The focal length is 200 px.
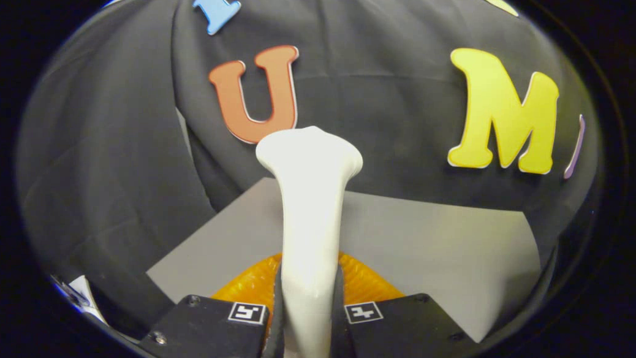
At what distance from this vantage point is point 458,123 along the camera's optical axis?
33.7cm

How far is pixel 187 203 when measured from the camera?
0.561 metres

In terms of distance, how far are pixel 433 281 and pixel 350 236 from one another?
110 millimetres

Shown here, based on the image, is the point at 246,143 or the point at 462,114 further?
the point at 246,143

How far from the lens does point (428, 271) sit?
0.151 meters

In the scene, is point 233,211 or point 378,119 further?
point 378,119

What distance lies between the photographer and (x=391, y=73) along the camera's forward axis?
339 millimetres

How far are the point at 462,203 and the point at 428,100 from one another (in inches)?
12.48

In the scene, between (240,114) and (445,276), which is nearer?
(445,276)

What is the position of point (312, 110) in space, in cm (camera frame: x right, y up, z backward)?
(-1.1, 18.8, -44.5)

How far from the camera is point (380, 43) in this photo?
305 mm

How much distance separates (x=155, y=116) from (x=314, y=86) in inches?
19.11

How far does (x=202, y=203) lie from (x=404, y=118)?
695 millimetres

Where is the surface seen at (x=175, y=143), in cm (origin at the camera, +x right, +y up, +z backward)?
(-45.4, 12.6, -50.0)

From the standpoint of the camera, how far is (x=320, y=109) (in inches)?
17.30

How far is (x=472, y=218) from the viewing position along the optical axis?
0.204 m

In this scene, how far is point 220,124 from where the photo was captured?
529 mm
